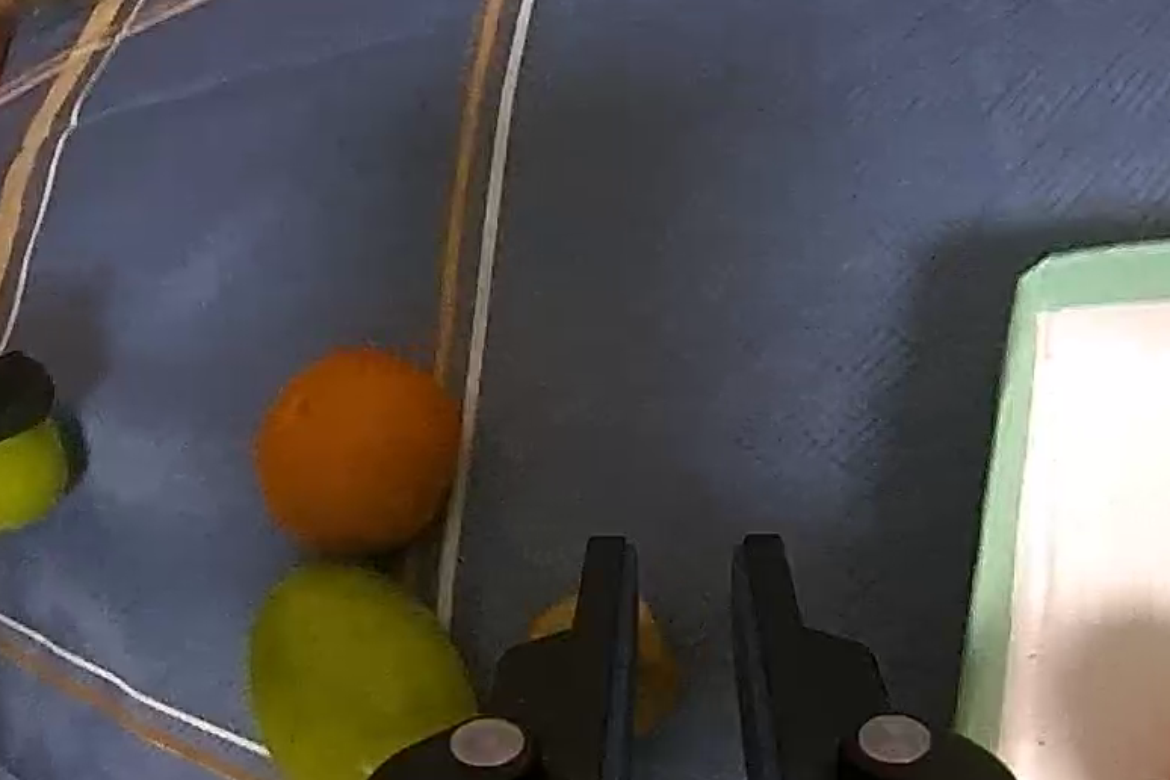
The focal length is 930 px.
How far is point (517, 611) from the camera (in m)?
0.156
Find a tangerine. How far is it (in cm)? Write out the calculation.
Location: (360, 436)
Opposite edges: (355, 348), (355, 554)
Apparent size = 554 - 348 = 206 px
True size ≈ 3.7 cm
Depth = focal length * true size / apparent size = 930 * 3.7 / 206 = 16.7 cm
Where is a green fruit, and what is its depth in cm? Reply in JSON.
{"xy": [352, 674], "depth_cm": 13.2}
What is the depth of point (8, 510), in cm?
19.1
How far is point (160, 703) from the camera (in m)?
0.178
